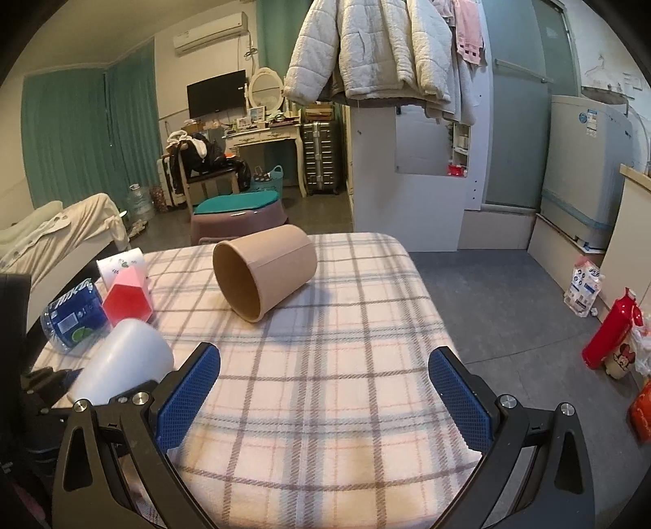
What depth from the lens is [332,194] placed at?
7.586 feet

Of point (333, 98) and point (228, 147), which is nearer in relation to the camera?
point (333, 98)

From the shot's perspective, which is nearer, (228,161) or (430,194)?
(430,194)

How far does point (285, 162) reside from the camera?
7.651ft

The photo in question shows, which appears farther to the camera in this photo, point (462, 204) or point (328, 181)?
point (328, 181)

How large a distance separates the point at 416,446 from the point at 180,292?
33.1 cm

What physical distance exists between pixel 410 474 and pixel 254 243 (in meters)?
0.234

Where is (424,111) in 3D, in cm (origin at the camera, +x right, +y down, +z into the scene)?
(51.4, -84.3, 103.5)

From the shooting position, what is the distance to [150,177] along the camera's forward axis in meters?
2.640

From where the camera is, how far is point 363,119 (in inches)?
37.85

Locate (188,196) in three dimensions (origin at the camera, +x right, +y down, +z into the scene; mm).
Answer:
(-1031, -578, 1635)

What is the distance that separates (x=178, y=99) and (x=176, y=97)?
0.053 metres

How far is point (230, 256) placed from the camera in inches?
10.53

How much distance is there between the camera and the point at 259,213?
73.0 cm

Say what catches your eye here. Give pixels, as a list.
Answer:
- red bottle (610,330)

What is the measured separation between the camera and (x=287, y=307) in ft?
0.899

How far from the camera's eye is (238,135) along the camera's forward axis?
6.576 feet

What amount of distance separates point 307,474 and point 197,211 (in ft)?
2.771
